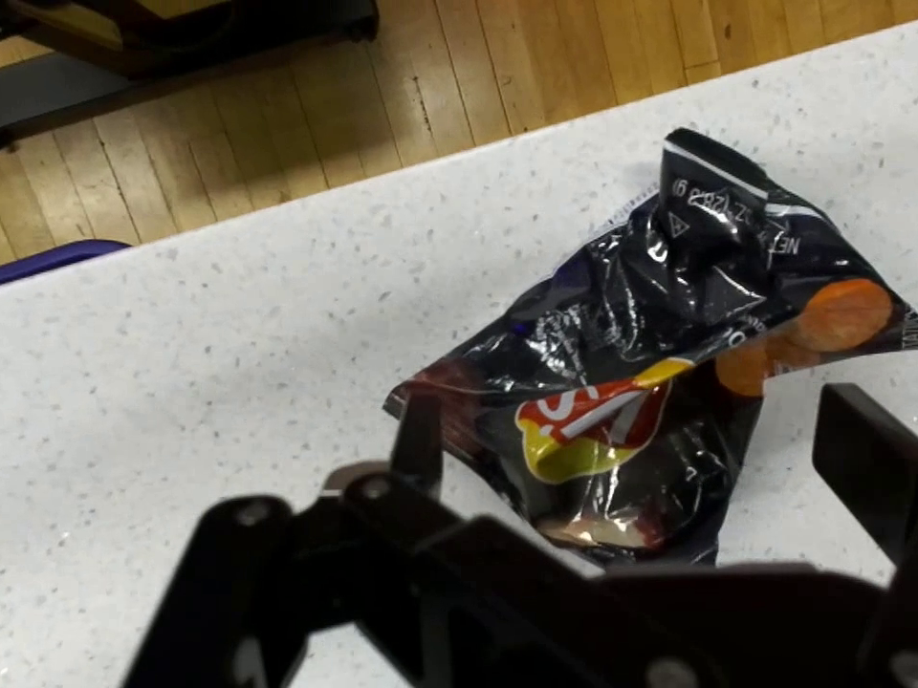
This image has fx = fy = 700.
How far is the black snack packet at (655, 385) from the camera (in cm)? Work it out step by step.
Physical span ≈ 13.3 cm
Edges: (518, 512), (831, 224)
Span in pixels = √((831 - 518)² + (512 - 224)²) = 425 px
Distance = focal length × physical span / span in pixels = 700 × 13.3 / 425 = 21.9 cm
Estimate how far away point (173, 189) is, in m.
1.059
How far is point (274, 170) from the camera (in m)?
1.072
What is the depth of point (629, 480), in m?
0.224
